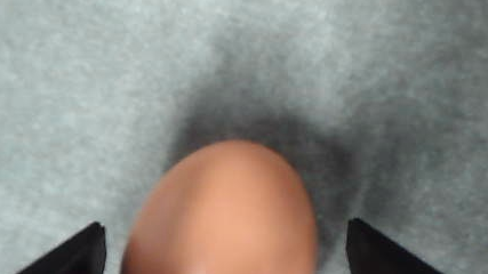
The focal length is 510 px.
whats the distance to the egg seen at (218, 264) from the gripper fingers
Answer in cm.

about 2 cm

